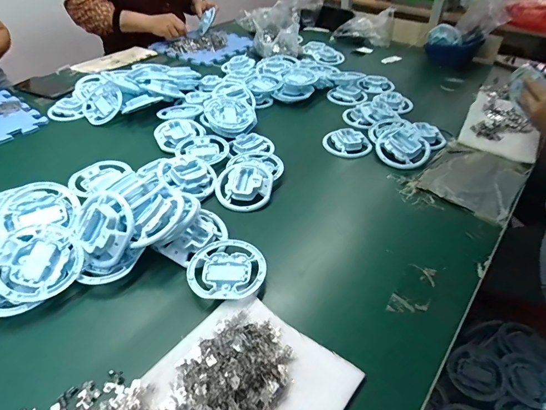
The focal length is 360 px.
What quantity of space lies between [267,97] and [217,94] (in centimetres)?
14.5

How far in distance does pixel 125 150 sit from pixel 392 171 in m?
0.57

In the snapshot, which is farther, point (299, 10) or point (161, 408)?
point (299, 10)

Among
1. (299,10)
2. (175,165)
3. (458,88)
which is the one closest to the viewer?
(175,165)

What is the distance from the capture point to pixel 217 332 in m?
0.43

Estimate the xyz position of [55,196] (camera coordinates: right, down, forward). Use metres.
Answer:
(-0.334, -0.013, 0.551)

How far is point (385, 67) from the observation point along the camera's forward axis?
1177 millimetres

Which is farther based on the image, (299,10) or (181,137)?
(299,10)

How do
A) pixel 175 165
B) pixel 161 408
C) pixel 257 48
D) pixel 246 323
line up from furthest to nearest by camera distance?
pixel 257 48 → pixel 175 165 → pixel 246 323 → pixel 161 408

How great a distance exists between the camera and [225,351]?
406mm

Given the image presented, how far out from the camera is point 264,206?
63.8cm

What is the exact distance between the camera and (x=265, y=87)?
3.097 feet

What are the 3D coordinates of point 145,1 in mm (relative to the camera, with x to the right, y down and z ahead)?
(-445, -709, 1253)

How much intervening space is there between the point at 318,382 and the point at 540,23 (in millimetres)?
1427

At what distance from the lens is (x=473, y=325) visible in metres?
0.84

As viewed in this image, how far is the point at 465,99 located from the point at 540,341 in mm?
613

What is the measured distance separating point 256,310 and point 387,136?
0.48 m

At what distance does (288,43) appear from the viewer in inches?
44.28

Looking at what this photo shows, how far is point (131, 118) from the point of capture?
88.1cm

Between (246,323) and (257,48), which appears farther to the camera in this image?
(257,48)

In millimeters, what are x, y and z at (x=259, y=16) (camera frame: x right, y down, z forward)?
(-52, -701, 1334)

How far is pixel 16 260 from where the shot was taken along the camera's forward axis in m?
0.48

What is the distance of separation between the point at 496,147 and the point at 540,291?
0.30 metres
